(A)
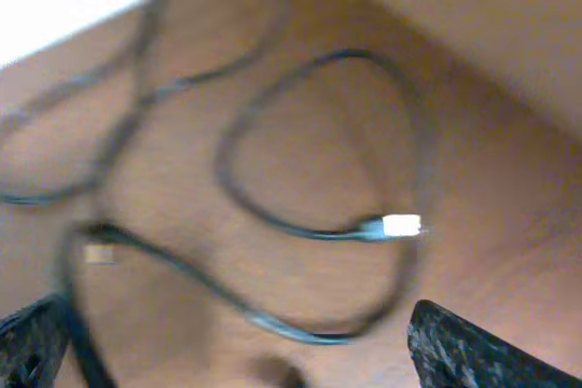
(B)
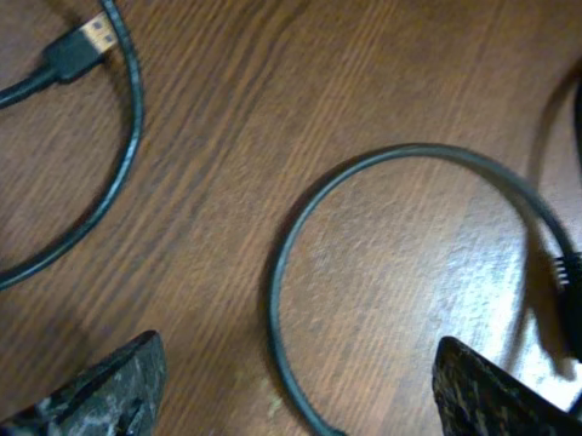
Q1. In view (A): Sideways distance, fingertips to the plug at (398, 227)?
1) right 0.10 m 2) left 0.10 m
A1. 1

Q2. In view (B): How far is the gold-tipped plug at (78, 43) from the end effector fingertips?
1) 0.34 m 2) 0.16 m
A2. 2

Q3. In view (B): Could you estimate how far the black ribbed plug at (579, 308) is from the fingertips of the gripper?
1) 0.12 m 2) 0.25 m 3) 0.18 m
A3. 1

